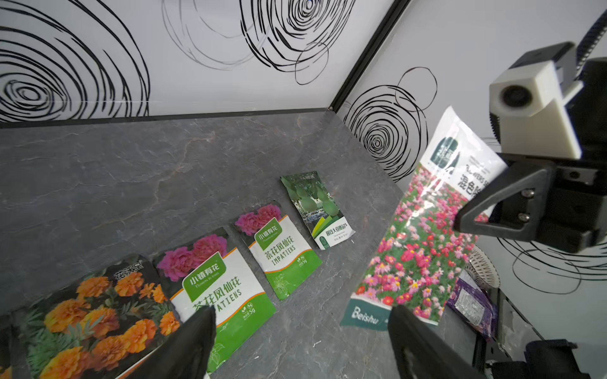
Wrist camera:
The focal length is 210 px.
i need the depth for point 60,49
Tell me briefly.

I'd say 294 millimetres.

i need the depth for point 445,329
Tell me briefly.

I'd say 451 millimetres.

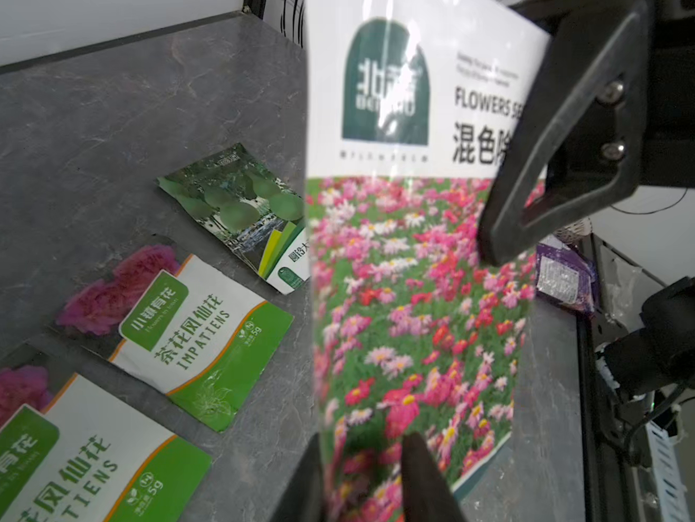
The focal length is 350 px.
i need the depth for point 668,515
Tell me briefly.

I'd say 365 millimetres.

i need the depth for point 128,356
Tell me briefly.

I'd say 268 millimetres.

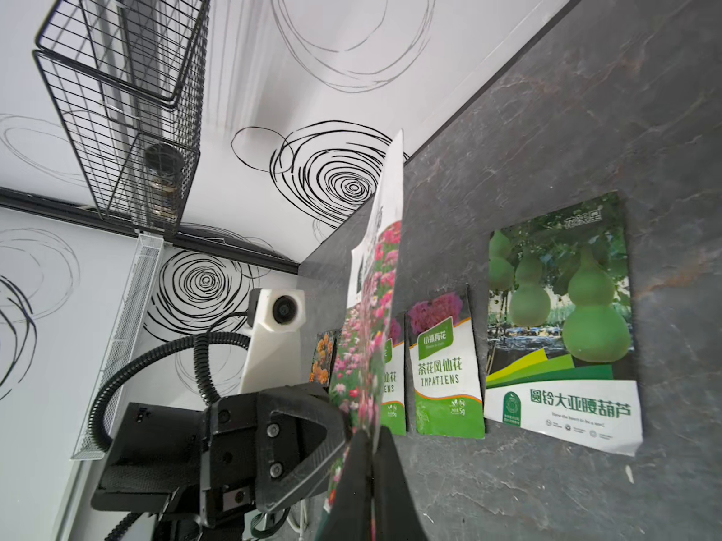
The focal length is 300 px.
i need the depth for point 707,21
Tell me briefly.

I'd say 200 millimetres.

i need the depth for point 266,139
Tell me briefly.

I'd say 562 millimetres.

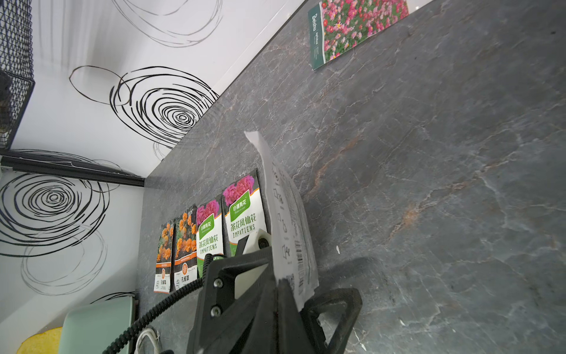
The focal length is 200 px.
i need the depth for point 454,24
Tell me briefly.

I'd say 198 millimetres.

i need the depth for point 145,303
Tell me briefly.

I'd say 601 millimetres.

